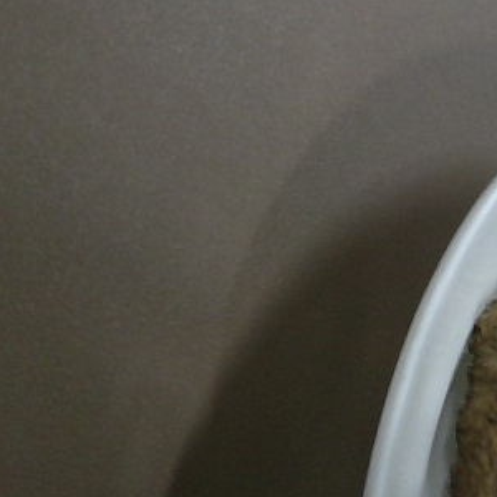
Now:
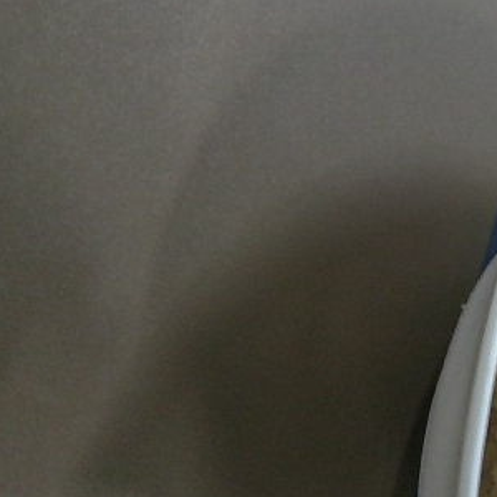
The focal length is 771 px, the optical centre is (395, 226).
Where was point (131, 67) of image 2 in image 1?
[246, 175]
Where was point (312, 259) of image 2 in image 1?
hidden
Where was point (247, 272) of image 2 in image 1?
[360, 369]
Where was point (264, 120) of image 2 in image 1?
[370, 212]
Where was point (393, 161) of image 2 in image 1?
hidden
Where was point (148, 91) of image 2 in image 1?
[262, 198]
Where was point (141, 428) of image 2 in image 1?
out of view
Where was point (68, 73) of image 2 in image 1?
[189, 190]
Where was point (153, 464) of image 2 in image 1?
out of view
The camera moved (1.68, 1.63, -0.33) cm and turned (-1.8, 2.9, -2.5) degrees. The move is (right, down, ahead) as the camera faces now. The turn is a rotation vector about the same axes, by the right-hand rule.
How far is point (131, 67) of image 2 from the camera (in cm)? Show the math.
Same point in image 1: (246, 175)
Lens distortion: small
Without the rotation = (246, 175) rotated by (1.8, -2.9, 2.5) degrees = (208, 143)
Disparity in x = 208 − 131 = 77 px
Pixels from centre = 208 − 395 = -187 px
Depth = (focal length × move right − pixels from centre × move ahead) ÷ disparity = (771 × 1.68 − (-187) × (-0.33)) ÷ 77 = (1295.28 − 61.71) ÷ 77 = 1233.57 ÷ 77 = 16.0 cm
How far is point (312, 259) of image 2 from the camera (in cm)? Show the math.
Same point in image 1: hidden, so can't triangulate
Depth by eye ≈ 20.0 cm
